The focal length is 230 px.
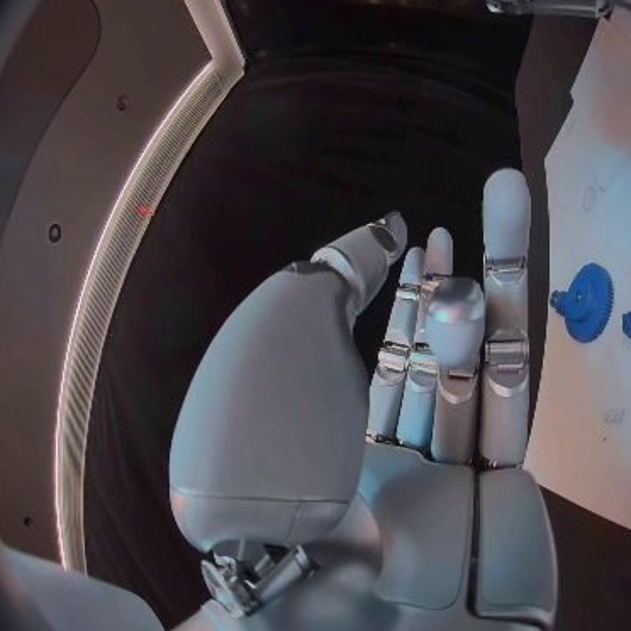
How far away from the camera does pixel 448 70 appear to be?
0.665 m

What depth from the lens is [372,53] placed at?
0.866m

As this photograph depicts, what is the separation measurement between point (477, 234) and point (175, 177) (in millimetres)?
1604

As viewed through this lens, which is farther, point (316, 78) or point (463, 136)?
point (316, 78)

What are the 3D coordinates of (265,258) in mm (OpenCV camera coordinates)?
(-173, -154, 772)

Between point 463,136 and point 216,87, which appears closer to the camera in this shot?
point 463,136

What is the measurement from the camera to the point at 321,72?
94.8 centimetres

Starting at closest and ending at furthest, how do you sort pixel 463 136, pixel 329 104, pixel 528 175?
pixel 528 175 → pixel 463 136 → pixel 329 104

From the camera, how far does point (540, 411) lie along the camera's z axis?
169 millimetres

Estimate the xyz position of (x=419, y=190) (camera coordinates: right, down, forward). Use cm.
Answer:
(31.5, -31.1, 61.8)

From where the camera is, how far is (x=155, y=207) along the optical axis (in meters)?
1.223

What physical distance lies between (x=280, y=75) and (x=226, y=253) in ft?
3.249

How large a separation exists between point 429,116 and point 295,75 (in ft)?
2.691

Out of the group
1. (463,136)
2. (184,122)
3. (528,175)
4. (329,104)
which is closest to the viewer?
(528,175)

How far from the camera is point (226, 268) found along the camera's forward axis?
0.827 meters

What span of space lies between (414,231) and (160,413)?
1.064 metres

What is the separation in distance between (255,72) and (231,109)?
1.073ft

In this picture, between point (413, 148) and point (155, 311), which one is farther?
point (155, 311)

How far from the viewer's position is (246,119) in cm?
107.8

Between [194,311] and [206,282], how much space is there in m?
0.100

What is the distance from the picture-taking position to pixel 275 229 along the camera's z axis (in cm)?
78.6

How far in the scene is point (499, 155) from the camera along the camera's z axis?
52.6 centimetres

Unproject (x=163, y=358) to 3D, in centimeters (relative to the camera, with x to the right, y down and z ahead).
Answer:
(-63.6, 14.4, 85.0)
